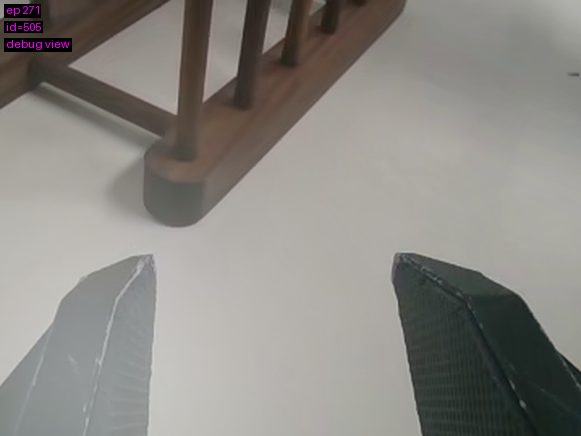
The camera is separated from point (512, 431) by 7 cm.
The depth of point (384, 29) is 34 cm.
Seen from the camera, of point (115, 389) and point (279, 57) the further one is point (279, 57).
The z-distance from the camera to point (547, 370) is 7 cm.
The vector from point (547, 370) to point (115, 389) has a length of 5 cm.
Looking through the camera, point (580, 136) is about 29 cm away.
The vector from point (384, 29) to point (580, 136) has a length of 11 cm.
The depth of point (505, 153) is 28 cm.
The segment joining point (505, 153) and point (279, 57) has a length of 10 cm.
